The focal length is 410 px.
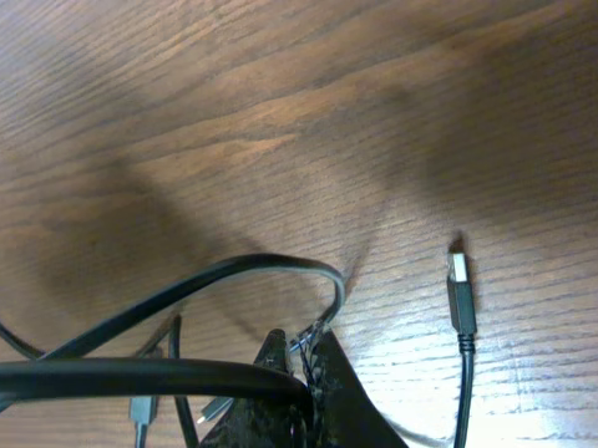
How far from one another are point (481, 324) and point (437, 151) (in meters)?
0.08

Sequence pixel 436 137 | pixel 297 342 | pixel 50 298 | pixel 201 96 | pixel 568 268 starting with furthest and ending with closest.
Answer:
pixel 50 298
pixel 201 96
pixel 436 137
pixel 568 268
pixel 297 342

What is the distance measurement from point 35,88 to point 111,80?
0.08 m

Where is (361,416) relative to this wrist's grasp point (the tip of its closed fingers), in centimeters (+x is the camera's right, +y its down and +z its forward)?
(1.1, -0.6, -3.6)

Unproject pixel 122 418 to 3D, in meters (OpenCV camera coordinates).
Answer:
(-0.114, 0.126, 0.257)

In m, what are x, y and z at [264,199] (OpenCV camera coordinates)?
(-0.018, -0.013, 0.218)

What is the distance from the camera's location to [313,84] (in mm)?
207

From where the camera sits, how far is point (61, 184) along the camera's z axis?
283mm

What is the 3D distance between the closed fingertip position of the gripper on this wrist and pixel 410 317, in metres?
0.11

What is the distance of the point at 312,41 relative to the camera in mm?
207

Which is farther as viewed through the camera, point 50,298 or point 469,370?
point 50,298

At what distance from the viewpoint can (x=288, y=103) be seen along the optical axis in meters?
0.21

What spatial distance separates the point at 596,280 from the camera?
0.520ft

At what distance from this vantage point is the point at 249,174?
0.726ft

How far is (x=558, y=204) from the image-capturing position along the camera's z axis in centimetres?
16.4

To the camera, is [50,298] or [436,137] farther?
[50,298]

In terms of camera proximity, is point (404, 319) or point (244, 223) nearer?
point (404, 319)

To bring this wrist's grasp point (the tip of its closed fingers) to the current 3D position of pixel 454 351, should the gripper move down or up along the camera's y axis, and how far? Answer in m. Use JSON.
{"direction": "down", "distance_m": 0.022}

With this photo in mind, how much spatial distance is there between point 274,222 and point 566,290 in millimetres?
134

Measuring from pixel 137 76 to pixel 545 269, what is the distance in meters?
0.25

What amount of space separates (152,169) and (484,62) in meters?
0.19

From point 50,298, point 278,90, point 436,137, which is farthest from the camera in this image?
point 50,298

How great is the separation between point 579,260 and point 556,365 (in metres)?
0.04

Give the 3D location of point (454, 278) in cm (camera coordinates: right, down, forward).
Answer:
(6.8, 2.4, 17.8)

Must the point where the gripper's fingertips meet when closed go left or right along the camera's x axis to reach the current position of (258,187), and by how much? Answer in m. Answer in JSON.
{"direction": "left", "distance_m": 0.020}

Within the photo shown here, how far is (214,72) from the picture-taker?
0.760ft

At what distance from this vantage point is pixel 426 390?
0.18 meters
